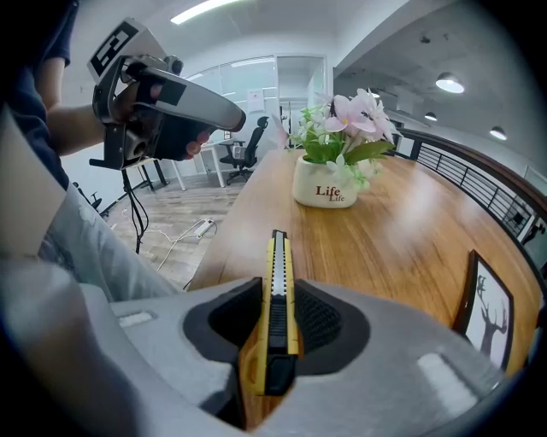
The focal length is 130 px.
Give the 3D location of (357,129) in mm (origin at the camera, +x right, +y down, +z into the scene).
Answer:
(87, -92, 109)

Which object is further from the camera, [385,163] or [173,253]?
[173,253]

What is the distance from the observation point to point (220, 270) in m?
0.140

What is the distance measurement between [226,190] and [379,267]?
2.248 metres

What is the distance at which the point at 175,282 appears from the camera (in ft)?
2.642

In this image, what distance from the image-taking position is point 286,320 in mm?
91

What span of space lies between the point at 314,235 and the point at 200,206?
6.328 ft

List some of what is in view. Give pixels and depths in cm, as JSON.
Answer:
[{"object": "knife", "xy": [278, 255], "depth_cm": 12.6}]

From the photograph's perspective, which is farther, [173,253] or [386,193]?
[173,253]

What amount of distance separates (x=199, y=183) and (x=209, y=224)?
1606 millimetres

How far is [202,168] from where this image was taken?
2909 mm

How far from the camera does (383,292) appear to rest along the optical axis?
0.102 m

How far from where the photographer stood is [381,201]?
0.232 m

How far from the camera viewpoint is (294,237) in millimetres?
176

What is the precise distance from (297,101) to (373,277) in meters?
4.987

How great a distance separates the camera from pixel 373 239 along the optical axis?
0.523 ft

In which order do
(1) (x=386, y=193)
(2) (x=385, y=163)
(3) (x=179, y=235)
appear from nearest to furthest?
(1) (x=386, y=193)
(2) (x=385, y=163)
(3) (x=179, y=235)

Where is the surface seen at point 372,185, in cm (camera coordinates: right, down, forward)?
(25.6, -7.8, 29.1)
